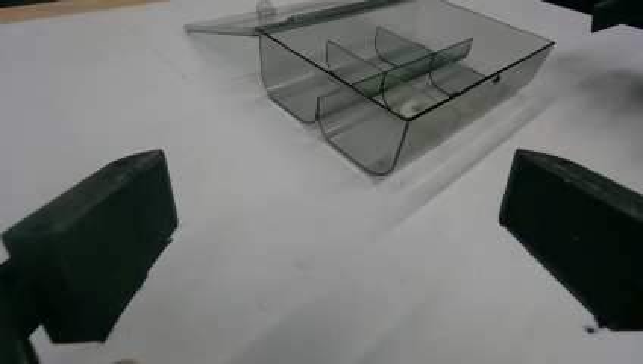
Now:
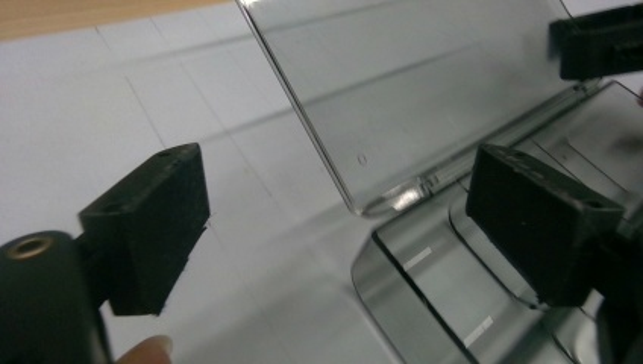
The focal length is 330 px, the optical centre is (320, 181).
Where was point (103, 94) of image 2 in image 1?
[116, 33]
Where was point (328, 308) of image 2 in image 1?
[251, 101]
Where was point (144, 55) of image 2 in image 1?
[140, 18]
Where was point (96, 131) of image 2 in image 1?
[113, 46]
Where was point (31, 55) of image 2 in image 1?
[71, 21]
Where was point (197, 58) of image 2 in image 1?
[173, 19]
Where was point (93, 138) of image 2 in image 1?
[111, 49]
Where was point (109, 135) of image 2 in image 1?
[121, 47]
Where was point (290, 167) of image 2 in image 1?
[231, 56]
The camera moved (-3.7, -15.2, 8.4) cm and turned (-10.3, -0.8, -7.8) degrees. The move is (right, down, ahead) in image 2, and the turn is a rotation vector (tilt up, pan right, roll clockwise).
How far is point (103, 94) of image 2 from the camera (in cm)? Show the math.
In image 1: (116, 33)
Lens distortion: small
Corrected for the turn = (116, 33) rotated by (10.3, 0.8, 7.8) degrees = (128, -74)
Parallax in y = -74 − 94 = -168 px
Pixels from centre = -74 − 181 = -255 px
Depth = (focal length × move down − pixels from centre × move ahead) ÷ parallax = (330 × (-15.2) − (-255) × 8.4) ÷ (-168) = (-5016 − (-2142)) ÷ (-168) = -2874 ÷ (-168) = 17.1 cm
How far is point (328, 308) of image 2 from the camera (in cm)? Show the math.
In image 1: (251, 101)
Lens distortion: small
Corrected for the turn = (251, 101) rotated by (10.3, 0.8, 7.8) degrees = (268, 26)
Parallax in y = 26 − 308 = -282 px
Pixels from centre = 26 − 181 = -155 px
Depth = (focal length × move down − pixels from centre × move ahead) ÷ parallax = (330 × (-15.2) − (-155) × 8.4) ÷ (-282) = (-5016 − (-1302)) ÷ (-282) = -3714 ÷ (-282) = 13.2 cm
